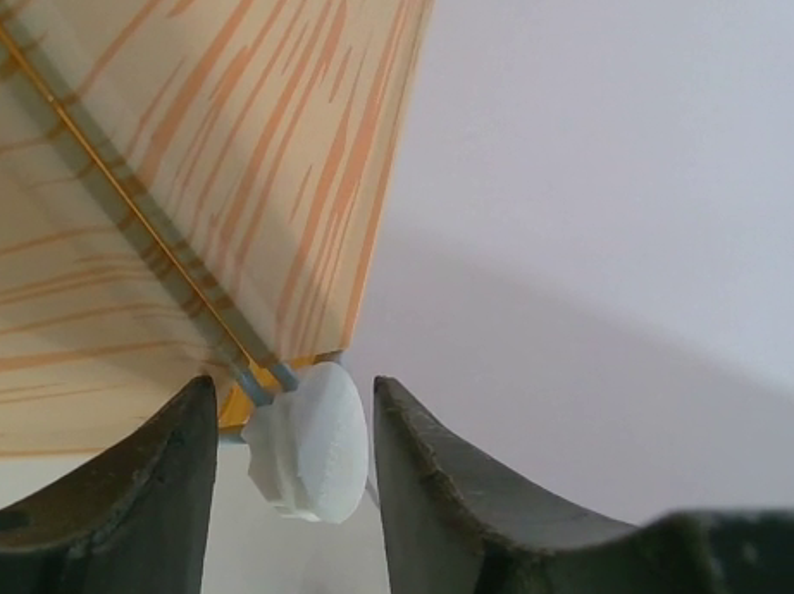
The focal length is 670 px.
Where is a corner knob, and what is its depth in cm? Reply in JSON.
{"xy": [307, 445], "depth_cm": 14.4}
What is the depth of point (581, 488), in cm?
85.4
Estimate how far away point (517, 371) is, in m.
0.74
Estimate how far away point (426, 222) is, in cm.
63.4
